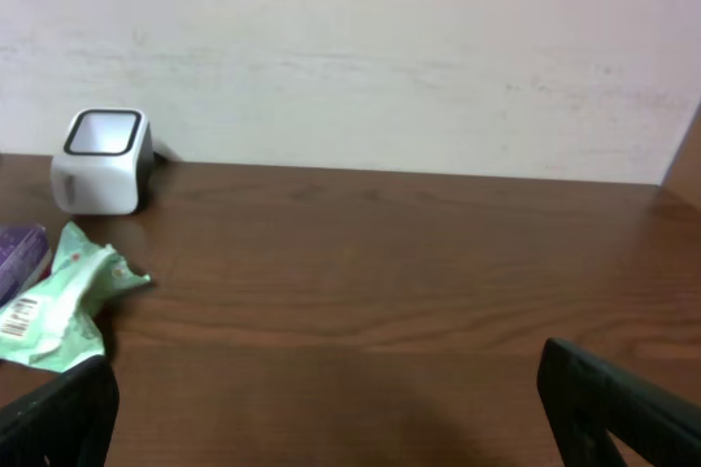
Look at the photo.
hand lateral shift for the packet near (40, 332): Left by 0.178 m
the packet near (40, 332) forward offset from the gripper tips along the approach axis: 0.145 m
